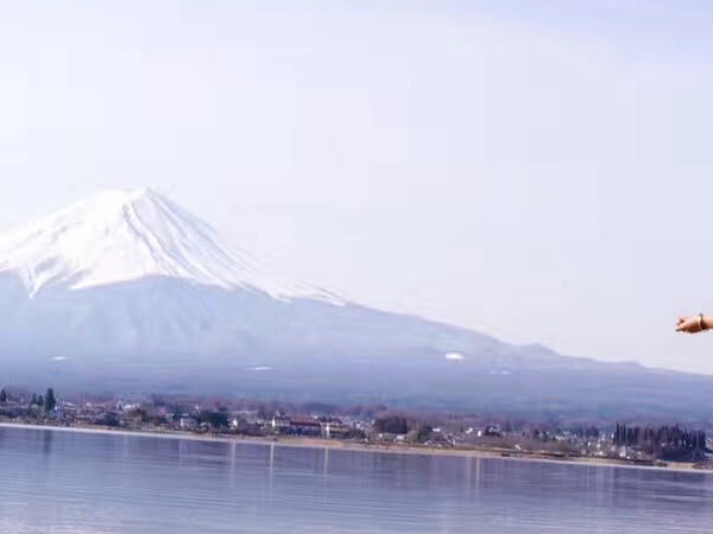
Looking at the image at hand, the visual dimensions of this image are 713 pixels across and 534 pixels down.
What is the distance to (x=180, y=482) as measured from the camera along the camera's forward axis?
165 feet

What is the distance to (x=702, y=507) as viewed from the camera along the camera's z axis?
5327cm

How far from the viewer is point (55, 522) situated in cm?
2885

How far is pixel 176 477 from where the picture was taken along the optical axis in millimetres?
53862

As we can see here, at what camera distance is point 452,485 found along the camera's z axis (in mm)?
60380

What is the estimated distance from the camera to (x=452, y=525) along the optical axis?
34.7m

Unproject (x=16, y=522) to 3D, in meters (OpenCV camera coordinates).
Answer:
(-5.53, 4.16, 28.33)

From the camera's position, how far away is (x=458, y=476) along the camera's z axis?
74.0 meters

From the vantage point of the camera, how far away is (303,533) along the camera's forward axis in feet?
97.4

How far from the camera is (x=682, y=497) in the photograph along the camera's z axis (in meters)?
62.7
